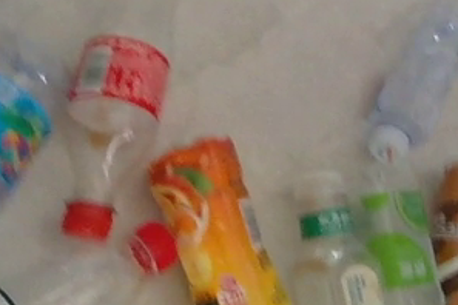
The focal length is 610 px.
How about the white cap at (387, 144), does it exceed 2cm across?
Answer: Yes.
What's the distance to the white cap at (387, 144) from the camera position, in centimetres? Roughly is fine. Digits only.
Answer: 52
